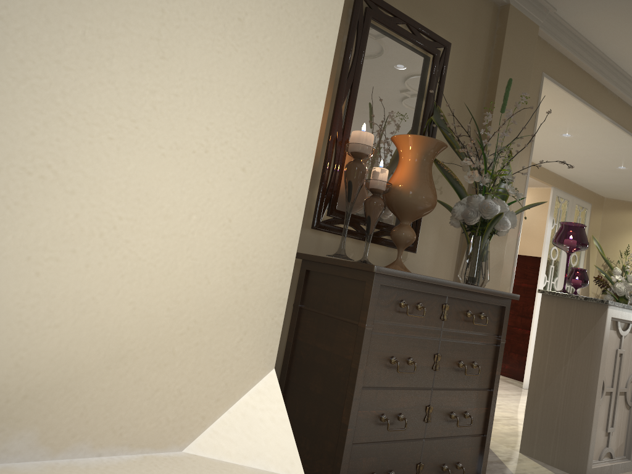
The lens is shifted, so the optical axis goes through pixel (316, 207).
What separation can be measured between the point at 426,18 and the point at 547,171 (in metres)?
3.24

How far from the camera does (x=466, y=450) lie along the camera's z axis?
205 centimetres

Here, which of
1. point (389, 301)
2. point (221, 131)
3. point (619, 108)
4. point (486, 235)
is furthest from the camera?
point (619, 108)

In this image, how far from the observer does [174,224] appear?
1.42ft

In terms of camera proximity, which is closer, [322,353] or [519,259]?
[322,353]

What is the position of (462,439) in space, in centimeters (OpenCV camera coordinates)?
(55, 86, 203)

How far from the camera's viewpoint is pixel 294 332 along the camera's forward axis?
1.96m

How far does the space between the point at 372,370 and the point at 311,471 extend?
0.39 m

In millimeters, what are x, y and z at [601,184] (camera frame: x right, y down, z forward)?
(2808, -231, 5376)

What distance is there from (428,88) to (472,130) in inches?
15.8

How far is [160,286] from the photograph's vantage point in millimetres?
429

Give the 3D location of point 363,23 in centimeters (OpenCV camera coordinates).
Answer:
(19, -75, 221)

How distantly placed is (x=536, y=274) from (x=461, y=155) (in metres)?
3.76

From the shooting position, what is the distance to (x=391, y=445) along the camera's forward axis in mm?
1801

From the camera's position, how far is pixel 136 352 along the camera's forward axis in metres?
0.42

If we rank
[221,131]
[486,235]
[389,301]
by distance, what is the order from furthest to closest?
[486,235] → [389,301] → [221,131]

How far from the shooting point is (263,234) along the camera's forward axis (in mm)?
486

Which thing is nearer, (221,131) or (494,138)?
(221,131)

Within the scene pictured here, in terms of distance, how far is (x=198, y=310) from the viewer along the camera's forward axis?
17.7 inches

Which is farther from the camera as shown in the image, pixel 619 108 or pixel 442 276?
pixel 619 108

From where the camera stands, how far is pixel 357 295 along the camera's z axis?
1.77 metres

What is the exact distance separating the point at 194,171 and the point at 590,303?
9.26 feet

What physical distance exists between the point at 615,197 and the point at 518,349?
1942 mm
